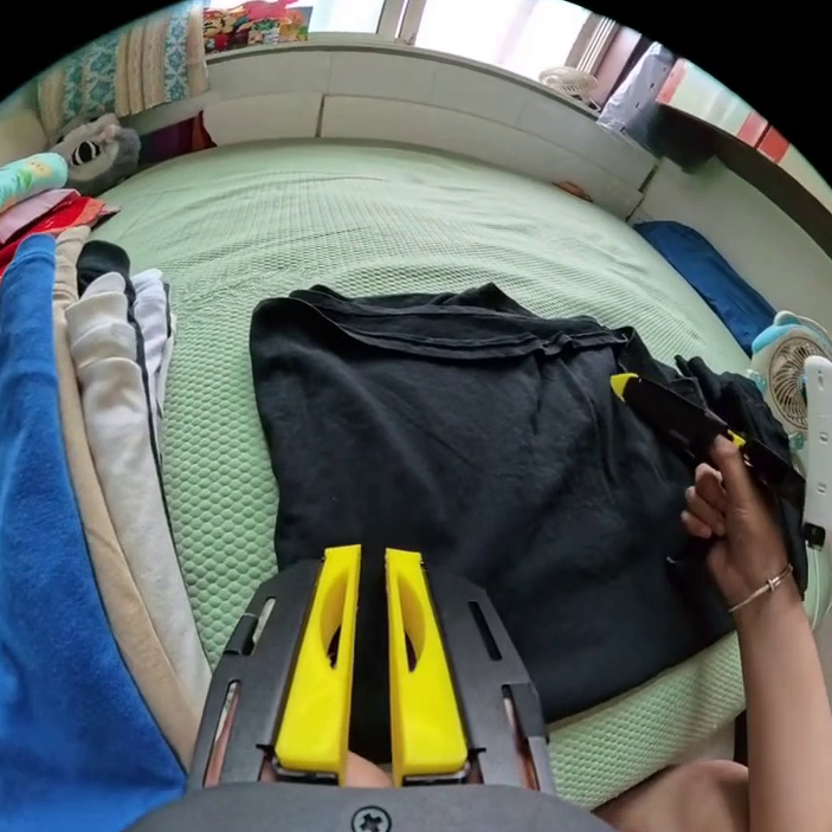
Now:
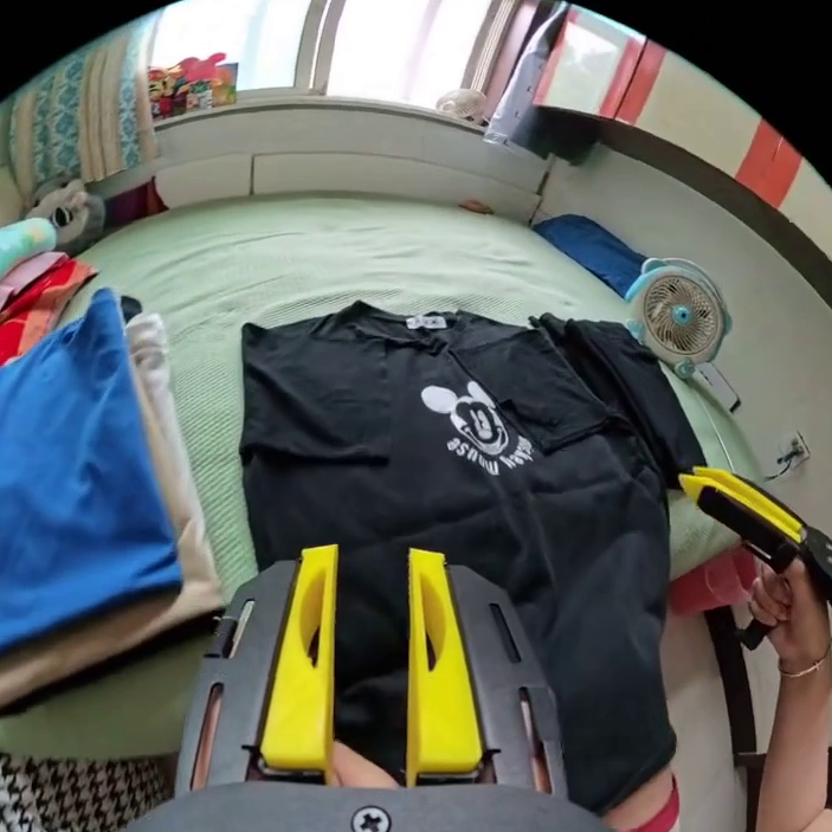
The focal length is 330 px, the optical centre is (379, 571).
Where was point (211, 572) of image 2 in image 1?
hidden
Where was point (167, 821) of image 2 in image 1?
on the gripper
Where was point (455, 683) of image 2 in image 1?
moved
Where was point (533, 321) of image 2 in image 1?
[680, 362]
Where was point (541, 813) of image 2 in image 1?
on the gripper
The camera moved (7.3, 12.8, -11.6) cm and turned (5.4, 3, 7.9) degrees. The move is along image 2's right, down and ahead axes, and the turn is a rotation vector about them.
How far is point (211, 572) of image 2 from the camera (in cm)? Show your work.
In image 1: hidden, so can't triangulate
Estimated depth ~ 22.2 cm
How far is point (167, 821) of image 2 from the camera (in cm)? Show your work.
In image 1: it moves with the camera, so can't triangulate
Estimated depth ~ 4.2 cm
